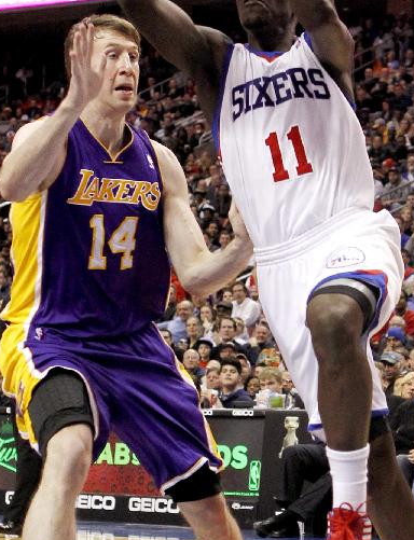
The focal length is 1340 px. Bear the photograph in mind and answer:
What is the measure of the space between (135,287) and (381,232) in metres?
0.90

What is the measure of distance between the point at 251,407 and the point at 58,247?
7993 millimetres

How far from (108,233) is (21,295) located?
0.37 meters

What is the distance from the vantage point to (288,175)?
14.3ft

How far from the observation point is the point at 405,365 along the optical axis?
12241 millimetres

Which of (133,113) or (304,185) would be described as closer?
(304,185)

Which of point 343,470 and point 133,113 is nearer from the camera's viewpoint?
point 343,470

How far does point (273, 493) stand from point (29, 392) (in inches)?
305

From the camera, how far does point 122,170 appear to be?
475cm

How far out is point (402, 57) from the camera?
24429 mm

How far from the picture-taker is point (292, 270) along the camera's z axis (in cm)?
430

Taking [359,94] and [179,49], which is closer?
[179,49]

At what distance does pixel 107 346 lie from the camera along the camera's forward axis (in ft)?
14.9

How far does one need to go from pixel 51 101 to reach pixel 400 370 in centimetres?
2017

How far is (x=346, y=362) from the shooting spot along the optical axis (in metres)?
3.96

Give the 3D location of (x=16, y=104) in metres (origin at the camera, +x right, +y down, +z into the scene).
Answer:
(-4.49, -3.92, 31.63)

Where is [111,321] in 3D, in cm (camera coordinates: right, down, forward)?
(-33, 18, 457)

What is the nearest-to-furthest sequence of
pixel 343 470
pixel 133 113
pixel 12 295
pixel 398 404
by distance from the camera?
1. pixel 343 470
2. pixel 12 295
3. pixel 398 404
4. pixel 133 113

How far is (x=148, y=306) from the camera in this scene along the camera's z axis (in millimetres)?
4698

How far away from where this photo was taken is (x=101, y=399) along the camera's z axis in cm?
440

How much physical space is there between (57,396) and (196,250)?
78 centimetres

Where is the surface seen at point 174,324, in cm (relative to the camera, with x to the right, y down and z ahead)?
(-39, 65, 1570)

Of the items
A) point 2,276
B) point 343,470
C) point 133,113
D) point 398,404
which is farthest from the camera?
point 133,113
